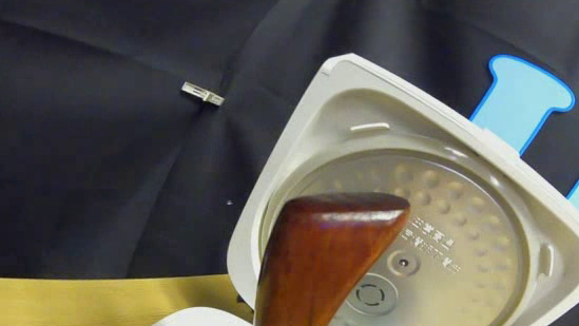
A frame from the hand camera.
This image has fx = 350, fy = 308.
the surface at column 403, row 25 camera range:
0.571 m.
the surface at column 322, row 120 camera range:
0.194 m.
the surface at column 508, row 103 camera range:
0.480 m.
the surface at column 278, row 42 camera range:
0.656 m.
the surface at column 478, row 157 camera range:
0.165 m.
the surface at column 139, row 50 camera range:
0.756 m.
